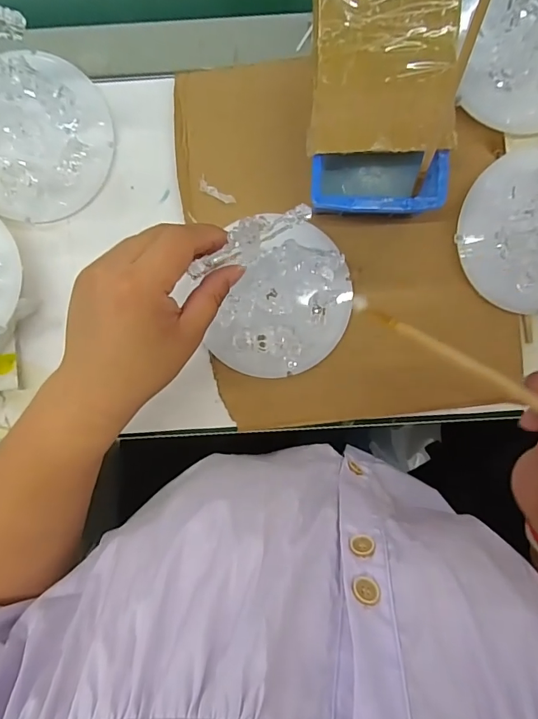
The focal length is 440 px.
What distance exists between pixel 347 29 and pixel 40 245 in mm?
281

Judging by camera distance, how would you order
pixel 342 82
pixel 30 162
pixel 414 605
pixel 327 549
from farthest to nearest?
pixel 30 162 > pixel 342 82 > pixel 327 549 > pixel 414 605

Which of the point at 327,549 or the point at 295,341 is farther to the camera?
the point at 295,341

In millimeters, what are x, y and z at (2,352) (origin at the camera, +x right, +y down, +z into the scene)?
(-218, -6, 360)

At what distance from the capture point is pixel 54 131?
13.68 inches

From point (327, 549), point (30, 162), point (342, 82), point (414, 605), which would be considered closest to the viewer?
point (414, 605)

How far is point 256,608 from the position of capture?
0.194m

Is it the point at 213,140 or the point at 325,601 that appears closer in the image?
the point at 325,601

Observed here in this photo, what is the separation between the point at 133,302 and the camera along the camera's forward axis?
22.9cm

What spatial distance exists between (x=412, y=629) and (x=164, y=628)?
0.112 meters

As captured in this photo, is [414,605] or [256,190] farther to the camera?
[256,190]

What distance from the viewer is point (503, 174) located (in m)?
0.353

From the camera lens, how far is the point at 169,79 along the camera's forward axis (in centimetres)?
35.7

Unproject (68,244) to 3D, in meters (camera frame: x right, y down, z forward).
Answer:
(-0.167, -0.096, 0.367)

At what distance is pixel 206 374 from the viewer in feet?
1.237

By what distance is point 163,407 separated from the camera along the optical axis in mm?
375

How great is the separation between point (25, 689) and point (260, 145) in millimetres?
374

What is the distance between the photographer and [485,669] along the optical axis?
192 mm

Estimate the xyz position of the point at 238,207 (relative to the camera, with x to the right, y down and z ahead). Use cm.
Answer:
(-2.5, -12.5, 36.4)

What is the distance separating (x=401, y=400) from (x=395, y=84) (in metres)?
0.241

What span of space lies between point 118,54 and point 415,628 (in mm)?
449

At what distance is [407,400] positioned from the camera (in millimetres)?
386

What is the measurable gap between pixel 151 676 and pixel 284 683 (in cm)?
5.4
